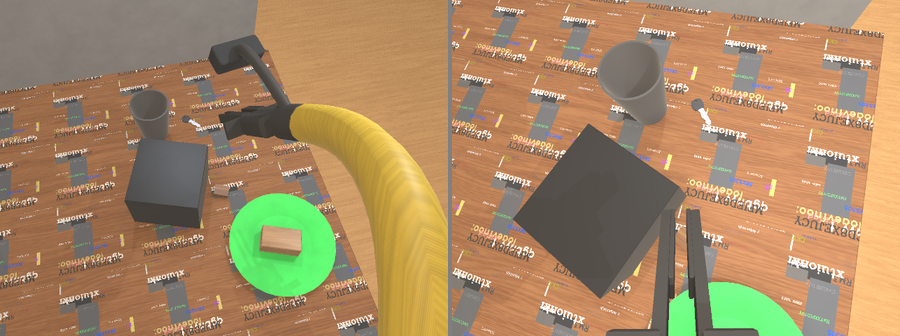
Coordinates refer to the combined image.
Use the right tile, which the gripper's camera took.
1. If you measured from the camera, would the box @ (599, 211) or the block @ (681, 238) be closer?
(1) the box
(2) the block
(1)
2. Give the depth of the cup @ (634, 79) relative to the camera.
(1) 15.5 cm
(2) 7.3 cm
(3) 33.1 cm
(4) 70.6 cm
(3)
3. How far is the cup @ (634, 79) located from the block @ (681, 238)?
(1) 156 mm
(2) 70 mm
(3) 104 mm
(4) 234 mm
(4)
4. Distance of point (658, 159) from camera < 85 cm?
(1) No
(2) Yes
(2)
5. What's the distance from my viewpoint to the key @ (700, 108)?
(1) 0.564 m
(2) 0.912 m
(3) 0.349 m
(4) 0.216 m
(3)
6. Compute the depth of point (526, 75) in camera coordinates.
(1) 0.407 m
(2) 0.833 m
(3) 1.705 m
(1)
